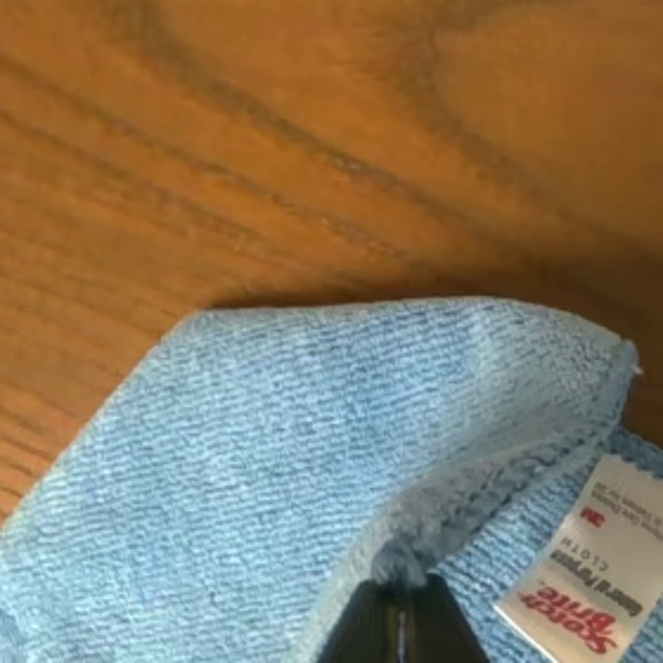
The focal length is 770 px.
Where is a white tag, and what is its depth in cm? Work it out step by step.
Position in the image: (578, 604)
Edge pixels: (555, 535), (654, 605)
Size in the image = √((654 − 555)² + (605 − 535)²) = 121 px
Real size ≈ 1.9 cm
Distance = focal length × real size ÷ size in the image = 770 × 1.9 ÷ 121 = 12.1 cm
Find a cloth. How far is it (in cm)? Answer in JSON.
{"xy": [332, 446], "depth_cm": 16.6}
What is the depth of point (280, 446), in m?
0.167
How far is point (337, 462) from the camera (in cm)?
16.6
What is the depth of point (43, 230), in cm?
19.7
